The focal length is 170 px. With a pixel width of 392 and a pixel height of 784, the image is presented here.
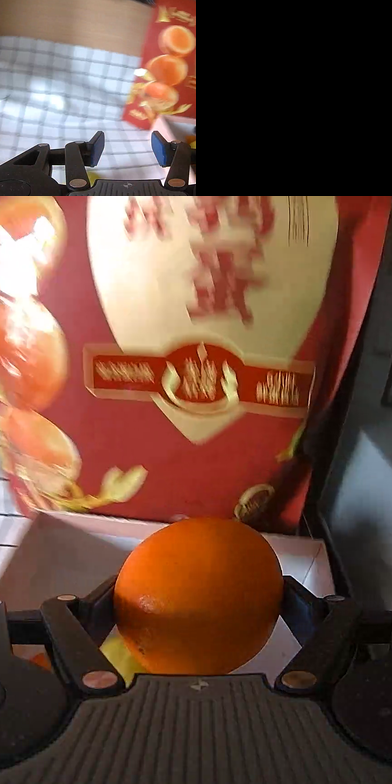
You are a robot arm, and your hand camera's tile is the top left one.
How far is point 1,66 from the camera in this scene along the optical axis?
339mm

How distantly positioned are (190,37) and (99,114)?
283mm

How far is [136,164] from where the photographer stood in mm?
307

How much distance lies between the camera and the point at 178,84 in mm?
355

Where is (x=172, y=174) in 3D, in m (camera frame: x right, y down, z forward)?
(0.031, 0.034, 0.062)

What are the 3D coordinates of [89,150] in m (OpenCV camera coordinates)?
(-0.007, 0.036, 0.110)

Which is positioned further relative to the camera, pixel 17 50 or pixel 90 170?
pixel 17 50

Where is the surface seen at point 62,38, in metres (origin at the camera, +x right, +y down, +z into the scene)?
(-0.090, -0.140, 0.379)

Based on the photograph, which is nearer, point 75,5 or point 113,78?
point 75,5

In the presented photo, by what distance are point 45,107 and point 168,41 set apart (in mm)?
304

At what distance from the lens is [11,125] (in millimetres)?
322

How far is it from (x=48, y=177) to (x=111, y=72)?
1.257 ft

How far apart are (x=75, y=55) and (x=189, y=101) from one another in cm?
30.4

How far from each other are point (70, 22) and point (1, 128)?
282 mm

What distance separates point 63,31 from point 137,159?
1.090ft

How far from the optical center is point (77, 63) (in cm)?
41.0

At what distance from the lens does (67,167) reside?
76mm

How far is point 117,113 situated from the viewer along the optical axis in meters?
0.433

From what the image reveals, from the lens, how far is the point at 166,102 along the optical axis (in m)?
0.373

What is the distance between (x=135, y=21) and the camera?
14.90 inches

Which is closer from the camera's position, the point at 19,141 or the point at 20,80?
the point at 19,141
